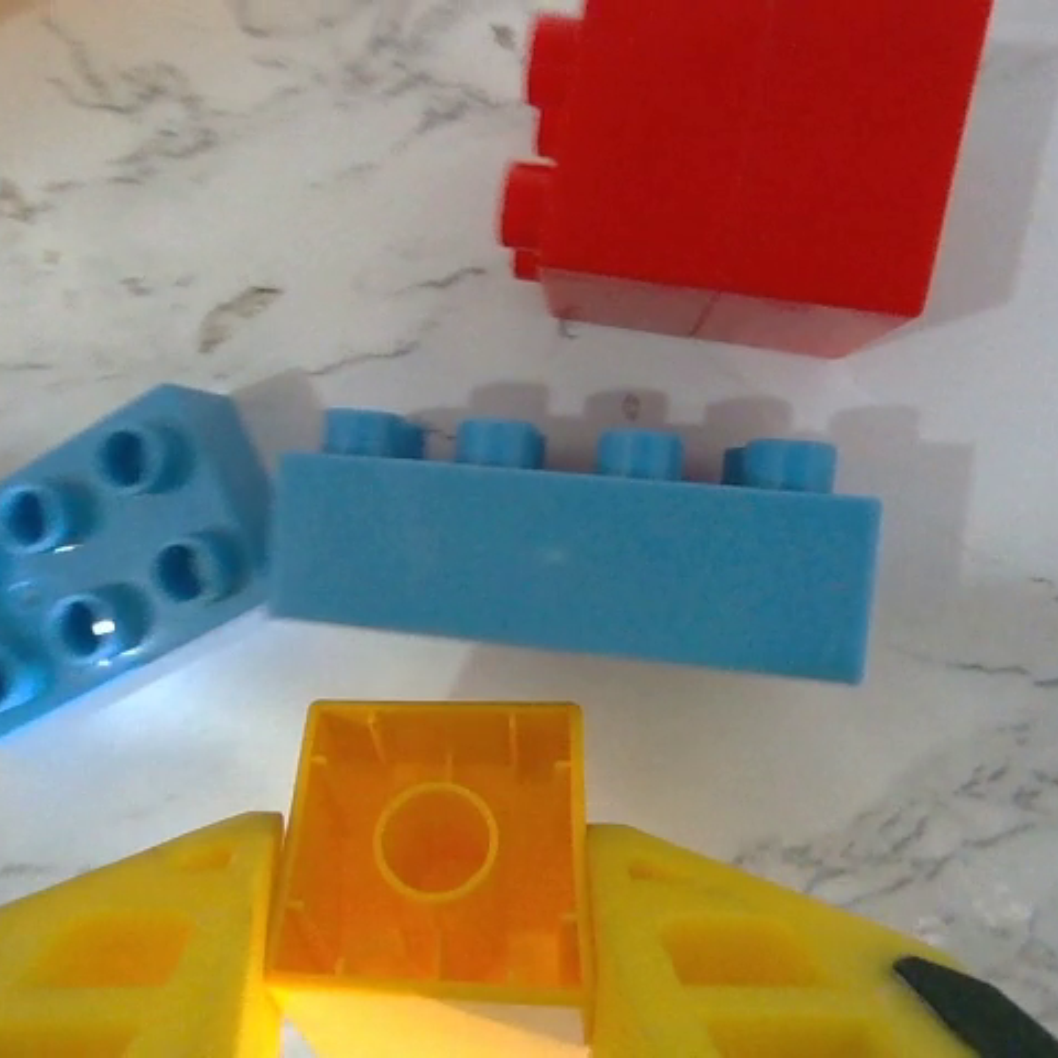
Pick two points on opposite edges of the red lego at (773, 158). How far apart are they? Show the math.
Actual size ≈ 4.4 cm
Opposite edges: (538, 124), (948, 184)
Apparent size = sqrt((948 - 538)^2 + (184 - 124)^2) = 414 px
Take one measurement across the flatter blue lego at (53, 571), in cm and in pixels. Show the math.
Actual size ≈ 2.9 cm
Opposite edges: (6, 481), (109, 679)
Apparent size = sqrt((109 - 6)^2 + (679 - 481)^2) = 223 px
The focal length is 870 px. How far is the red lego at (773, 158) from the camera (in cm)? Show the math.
Depth = focal length * actual size / apparent size = 870 * 4.4 / 414 = 9.2 cm
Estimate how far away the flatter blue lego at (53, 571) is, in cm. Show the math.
Depth = focal length * actual size / apparent size = 870 * 2.9 / 223 = 11.3 cm
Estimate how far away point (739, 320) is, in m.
0.100
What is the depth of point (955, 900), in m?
0.115
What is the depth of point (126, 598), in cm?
11.2
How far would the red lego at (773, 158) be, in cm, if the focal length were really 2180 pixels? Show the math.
Depth = focal length * actual size / apparent size = 2180 * 4.4 / 414 = 23.2 cm
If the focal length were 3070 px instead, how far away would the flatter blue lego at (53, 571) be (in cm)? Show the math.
Depth = focal length * actual size / apparent size = 3070 * 2.9 / 223 = 39.9 cm
